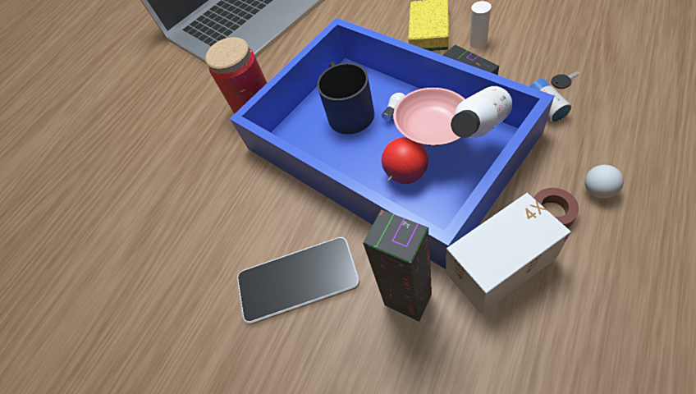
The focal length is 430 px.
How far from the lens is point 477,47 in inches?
29.25

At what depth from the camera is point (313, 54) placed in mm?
717

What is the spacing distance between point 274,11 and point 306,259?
1.850 ft

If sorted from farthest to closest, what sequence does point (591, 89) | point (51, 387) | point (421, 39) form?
point (421, 39)
point (591, 89)
point (51, 387)

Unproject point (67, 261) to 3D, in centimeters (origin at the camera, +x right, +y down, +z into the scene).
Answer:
(-43.1, 9.9, 66.4)

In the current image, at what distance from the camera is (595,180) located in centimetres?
53.9

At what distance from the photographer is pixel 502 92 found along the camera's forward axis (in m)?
0.56

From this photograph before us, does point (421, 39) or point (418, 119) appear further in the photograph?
point (421, 39)

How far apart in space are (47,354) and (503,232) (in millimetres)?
618

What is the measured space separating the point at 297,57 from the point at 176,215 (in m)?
0.32

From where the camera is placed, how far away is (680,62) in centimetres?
65.3

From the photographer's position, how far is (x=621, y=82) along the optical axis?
0.65 metres

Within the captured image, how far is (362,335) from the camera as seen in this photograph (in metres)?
0.53

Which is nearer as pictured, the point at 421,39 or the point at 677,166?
the point at 677,166

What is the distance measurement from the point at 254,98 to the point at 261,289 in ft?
0.96

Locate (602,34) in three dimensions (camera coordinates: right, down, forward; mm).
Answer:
(419, -266, 710)

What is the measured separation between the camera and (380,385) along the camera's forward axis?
1.617 feet

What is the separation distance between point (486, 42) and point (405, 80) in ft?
0.52

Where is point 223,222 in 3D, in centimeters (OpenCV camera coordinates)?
(-18.7, 3.9, 65.0)

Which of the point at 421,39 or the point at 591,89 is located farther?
the point at 421,39

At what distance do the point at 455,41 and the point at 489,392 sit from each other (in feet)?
1.87

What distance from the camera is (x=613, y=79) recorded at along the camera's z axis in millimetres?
659

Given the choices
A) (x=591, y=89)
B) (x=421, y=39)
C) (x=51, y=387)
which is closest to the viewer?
(x=51, y=387)
